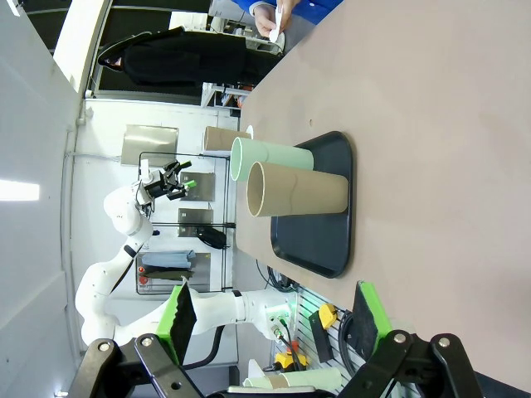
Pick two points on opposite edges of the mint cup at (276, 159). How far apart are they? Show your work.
Physical size ≈ 17.0 cm
Edges: (231, 159), (313, 159)
Size in the image = 313 − 231 = 82 px
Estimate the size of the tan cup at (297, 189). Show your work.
Physical size ≈ 16.8 cm
Edges: (247, 189), (348, 189)
Size in the image = 348 − 247 = 101 px
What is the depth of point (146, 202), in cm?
94.5
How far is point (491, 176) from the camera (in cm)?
25.1
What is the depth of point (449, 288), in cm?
29.6
